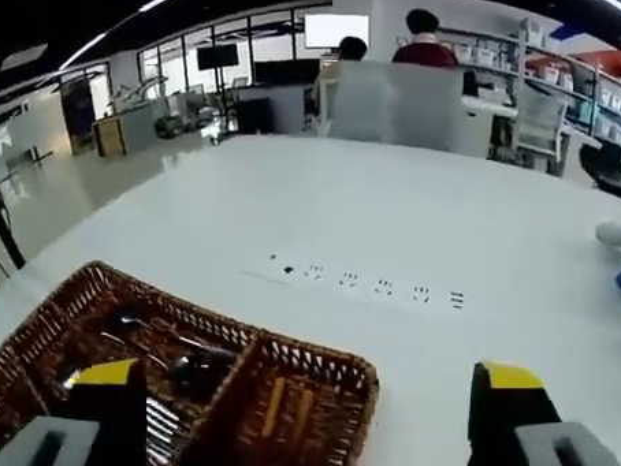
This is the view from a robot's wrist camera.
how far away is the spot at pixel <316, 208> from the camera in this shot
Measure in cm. 47.1 cm
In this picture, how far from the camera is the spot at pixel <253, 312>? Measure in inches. 11.3 in
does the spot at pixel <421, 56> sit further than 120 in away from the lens no
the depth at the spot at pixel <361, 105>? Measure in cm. 91.9 cm
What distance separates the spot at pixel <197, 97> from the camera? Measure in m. 4.977 m
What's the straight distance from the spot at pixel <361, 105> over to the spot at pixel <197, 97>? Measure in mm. 5236 mm
